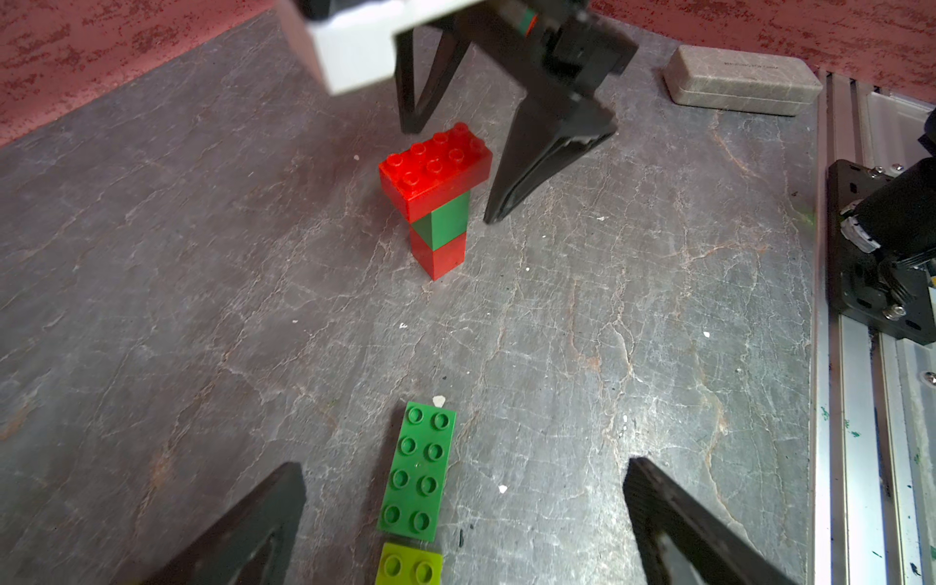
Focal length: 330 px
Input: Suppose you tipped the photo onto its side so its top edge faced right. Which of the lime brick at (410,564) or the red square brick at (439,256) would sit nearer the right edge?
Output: The red square brick
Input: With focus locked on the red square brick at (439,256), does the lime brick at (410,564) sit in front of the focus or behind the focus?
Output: In front of the focus
